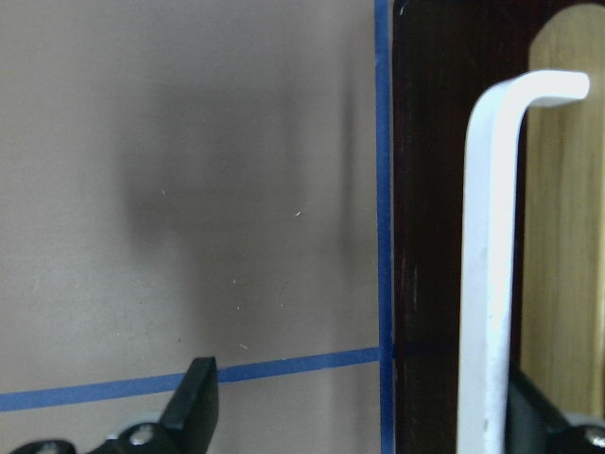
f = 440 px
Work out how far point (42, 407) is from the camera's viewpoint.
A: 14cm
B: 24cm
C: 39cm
B
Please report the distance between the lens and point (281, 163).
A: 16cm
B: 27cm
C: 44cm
B
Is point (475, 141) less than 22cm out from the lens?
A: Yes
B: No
A
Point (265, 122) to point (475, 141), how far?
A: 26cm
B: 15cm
B
